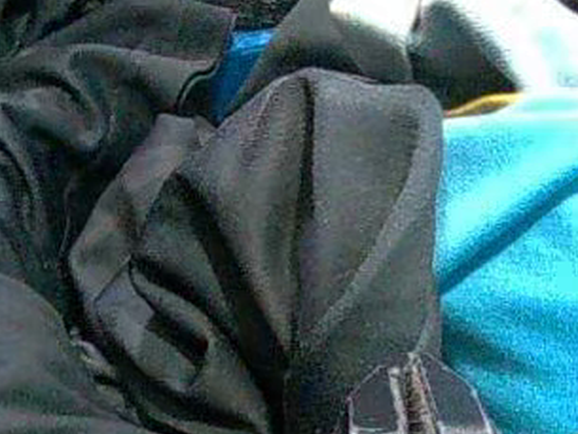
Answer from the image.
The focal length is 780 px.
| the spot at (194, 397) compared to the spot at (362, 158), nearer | the spot at (362, 158) |
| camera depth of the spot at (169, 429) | 19.6 cm |
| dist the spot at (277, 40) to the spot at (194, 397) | 10.1 cm |
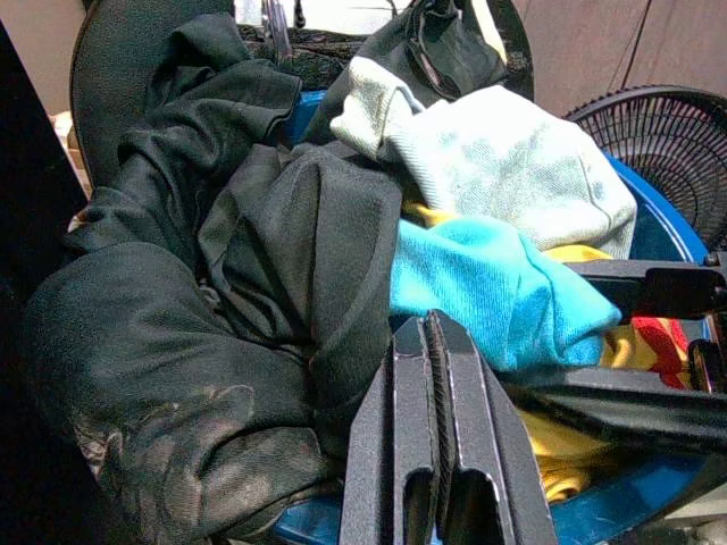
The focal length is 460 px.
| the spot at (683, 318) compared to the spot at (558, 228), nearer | the spot at (683, 318) |
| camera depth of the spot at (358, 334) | 13.2 cm |
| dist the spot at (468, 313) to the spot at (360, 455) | 5.6 cm |
